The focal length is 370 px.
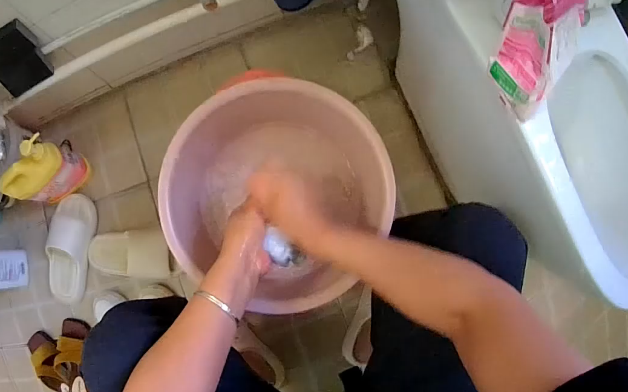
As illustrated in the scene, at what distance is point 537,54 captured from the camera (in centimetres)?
30.9

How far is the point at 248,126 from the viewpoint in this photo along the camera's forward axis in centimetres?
60.5

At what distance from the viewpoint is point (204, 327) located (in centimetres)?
34.1

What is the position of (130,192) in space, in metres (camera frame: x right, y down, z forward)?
(-0.401, -0.002, 0.750)

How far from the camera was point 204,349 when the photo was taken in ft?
1.091

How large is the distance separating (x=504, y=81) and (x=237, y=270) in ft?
1.194

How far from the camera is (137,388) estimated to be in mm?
291

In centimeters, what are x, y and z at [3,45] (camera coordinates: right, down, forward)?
(-52.8, -25.1, 43.3)

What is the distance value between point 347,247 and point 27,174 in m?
0.589

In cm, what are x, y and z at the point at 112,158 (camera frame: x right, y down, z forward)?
(-45.7, -7.8, 75.5)

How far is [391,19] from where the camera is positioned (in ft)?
2.526

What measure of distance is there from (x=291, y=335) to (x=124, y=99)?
662 mm

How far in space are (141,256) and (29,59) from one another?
1.466 feet

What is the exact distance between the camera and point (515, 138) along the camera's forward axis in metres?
0.422

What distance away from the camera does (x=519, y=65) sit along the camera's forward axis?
346mm

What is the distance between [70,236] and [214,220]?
1.288 ft

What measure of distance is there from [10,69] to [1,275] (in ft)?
1.526

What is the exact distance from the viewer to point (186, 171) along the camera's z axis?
510mm
